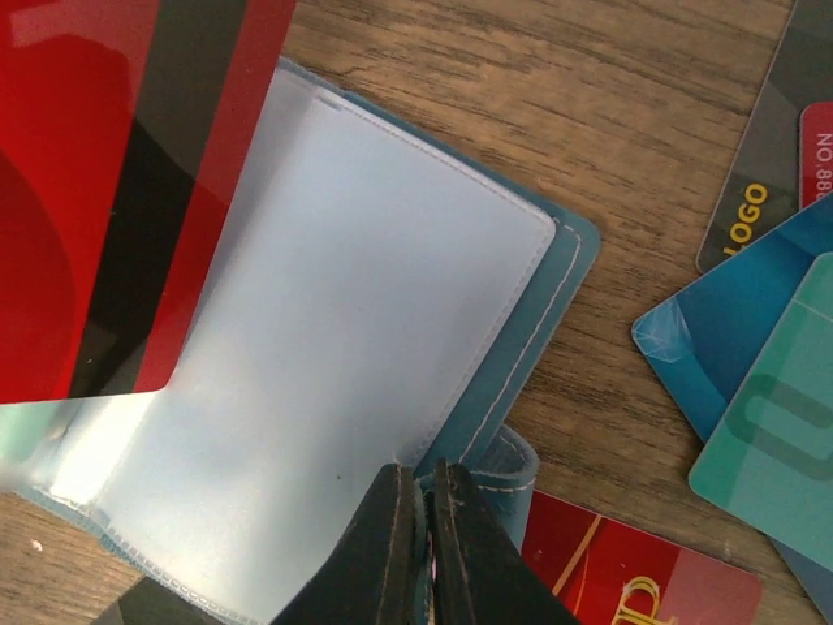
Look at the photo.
Q1. In the picture from the camera on the wrist, what's the up/down difference between the card holder near x=388, y=292 and the gripper's direction line?
A: down 3.5 cm
B: up 3.5 cm
A1. B: up 3.5 cm

Q2. Which direction, left or right, aligns the end effector with the red credit card near x=132, y=100?
A: left
B: right
A2. A: left

Q3. Please report the left/right offset of the card holder near x=388, y=292 from the gripper. Answer in cm.
A3. Left 0.7 cm

Q4. Should you shift left or right to be lined up with the blue card near x=700, y=339?
A: right
B: left
A4. A: right

Q5. How far ahead of the fingertips, along the approach axis, is the card holder near x=388, y=292? Answer in cm.
A5. 1.6 cm

Q6. Horizontal and vertical move so the jaws point at the teal card near x=764, y=465?
A: right 6.7 cm / up 0.3 cm
B: left 6.7 cm / up 0.3 cm
A6. A: right 6.7 cm / up 0.3 cm

Q7. I need the approach-axis distance from the fingertips to the teal card near x=764, y=465. Answer in cm.
A7. 0.6 cm

